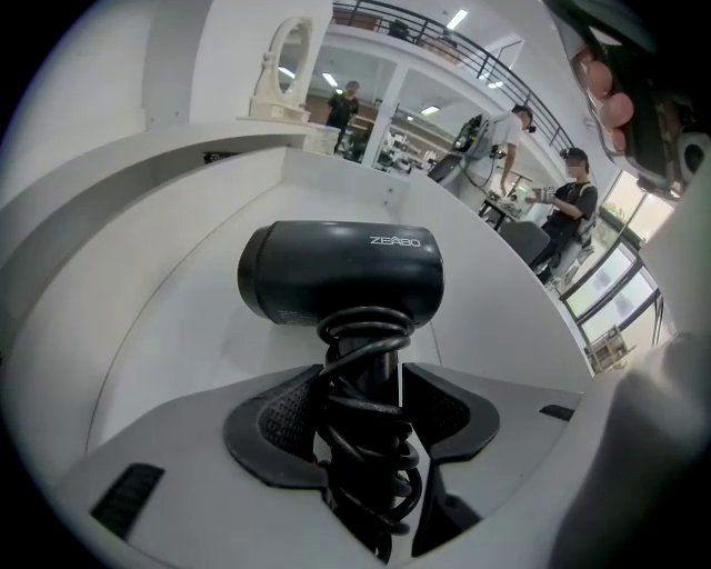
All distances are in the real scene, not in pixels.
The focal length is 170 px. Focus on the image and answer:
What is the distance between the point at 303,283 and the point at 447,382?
9.5 centimetres

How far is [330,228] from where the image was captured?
99 mm

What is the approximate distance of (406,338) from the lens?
96 mm

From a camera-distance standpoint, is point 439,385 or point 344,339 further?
point 344,339

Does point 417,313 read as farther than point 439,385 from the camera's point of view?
Yes

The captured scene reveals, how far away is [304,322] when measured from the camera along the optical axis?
0.11m

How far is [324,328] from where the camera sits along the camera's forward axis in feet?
0.33

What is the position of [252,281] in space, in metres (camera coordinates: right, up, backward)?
(-0.065, 0.001, -0.094)

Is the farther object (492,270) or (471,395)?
(492,270)

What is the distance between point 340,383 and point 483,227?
0.18 metres

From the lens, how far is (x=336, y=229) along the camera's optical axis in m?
0.10

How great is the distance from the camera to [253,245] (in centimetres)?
9.7

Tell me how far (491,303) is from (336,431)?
14.4cm

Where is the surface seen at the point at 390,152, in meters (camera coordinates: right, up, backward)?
(0.718, 2.958, -3.211)

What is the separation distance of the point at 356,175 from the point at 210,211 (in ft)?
0.97

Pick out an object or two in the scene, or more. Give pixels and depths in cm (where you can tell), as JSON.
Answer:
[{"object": "coiled cord", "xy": [372, 457]}, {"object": "hair dryer", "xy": [340, 271], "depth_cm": 9.2}]

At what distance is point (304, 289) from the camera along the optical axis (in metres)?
0.09

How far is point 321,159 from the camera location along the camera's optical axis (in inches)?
12.42
